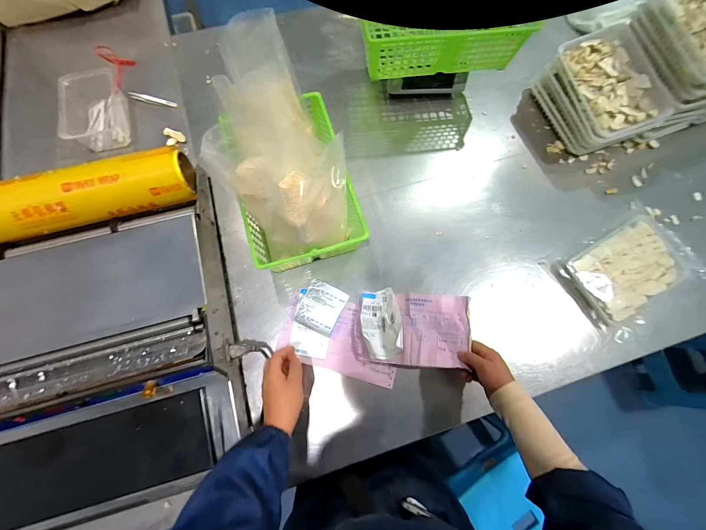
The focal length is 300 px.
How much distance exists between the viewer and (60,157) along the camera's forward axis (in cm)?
66.7

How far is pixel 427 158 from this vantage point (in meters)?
0.710

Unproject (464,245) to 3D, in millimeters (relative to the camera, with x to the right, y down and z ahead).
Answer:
(245, -42, 652)

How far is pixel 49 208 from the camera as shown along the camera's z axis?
0.517 m

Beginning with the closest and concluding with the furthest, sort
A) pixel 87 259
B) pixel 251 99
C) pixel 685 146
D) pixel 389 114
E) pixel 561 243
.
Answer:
pixel 251 99
pixel 87 259
pixel 561 243
pixel 389 114
pixel 685 146

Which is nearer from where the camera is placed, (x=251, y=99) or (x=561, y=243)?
(x=251, y=99)

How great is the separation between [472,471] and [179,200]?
94.1 centimetres

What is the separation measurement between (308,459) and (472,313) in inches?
16.72

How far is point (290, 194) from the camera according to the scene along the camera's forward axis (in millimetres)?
456

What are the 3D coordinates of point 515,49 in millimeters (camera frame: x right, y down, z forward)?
(333, -442, 610)

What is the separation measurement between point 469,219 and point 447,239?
7.2 cm

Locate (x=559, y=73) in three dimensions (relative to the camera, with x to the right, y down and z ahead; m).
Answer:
(0.468, -0.434, 0.674)

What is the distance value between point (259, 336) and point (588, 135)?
2.686 ft

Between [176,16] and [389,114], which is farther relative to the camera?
[176,16]

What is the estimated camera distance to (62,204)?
0.519 metres

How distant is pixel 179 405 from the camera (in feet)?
1.599

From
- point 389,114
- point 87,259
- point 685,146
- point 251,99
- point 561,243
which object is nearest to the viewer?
point 251,99

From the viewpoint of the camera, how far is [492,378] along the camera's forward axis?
47.5 cm

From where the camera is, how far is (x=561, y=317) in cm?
62.4

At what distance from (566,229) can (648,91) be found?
318 millimetres

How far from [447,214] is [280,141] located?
38.5cm

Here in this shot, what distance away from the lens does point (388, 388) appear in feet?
1.854

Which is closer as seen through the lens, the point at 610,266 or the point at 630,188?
the point at 610,266
